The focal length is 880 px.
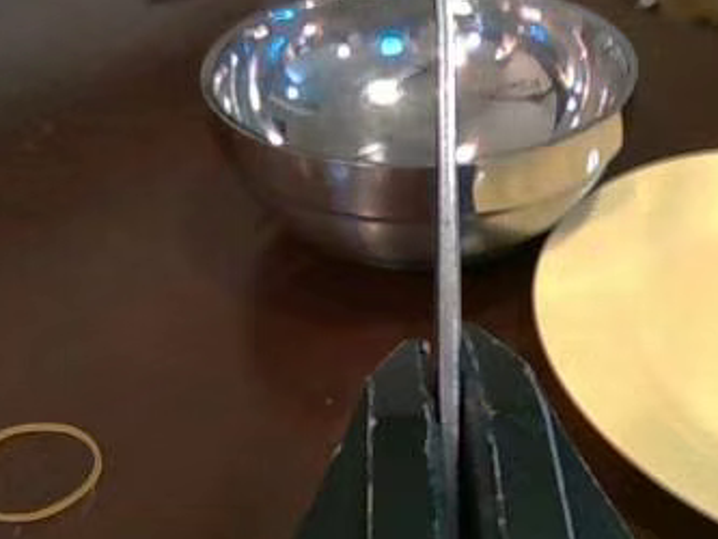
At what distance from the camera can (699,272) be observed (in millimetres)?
321

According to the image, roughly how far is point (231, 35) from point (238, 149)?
0.238 ft

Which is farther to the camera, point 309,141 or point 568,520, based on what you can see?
point 309,141

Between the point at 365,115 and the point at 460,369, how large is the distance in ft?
0.980

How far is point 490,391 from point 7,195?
368mm

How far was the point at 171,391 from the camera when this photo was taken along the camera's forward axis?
0.293m

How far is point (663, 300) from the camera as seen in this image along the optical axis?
1.016ft

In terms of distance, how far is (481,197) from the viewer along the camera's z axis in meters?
0.299

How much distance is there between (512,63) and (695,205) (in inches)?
3.91

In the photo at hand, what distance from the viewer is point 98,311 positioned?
0.330 meters

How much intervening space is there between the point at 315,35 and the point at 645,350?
19.5cm

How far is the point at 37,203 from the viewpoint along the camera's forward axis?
0.399 m

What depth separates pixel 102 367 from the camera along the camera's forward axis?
305 mm

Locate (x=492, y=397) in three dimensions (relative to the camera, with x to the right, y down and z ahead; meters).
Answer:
(0.013, 0.012, 0.087)

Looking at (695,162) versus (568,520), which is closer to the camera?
(568,520)

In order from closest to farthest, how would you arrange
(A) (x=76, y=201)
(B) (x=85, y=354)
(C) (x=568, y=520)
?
1. (C) (x=568, y=520)
2. (B) (x=85, y=354)
3. (A) (x=76, y=201)

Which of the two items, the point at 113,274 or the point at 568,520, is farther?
the point at 113,274

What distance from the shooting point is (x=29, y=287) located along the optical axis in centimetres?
34.8

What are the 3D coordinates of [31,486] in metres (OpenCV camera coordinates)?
(-0.098, 0.064, 0.266)

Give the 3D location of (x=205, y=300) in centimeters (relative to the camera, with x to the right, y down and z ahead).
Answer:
(-5.7, 1.1, 32.9)

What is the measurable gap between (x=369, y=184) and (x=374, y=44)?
0.386ft

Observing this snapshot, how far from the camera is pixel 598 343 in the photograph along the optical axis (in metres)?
0.286

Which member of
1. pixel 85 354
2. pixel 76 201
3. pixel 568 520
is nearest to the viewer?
pixel 568 520
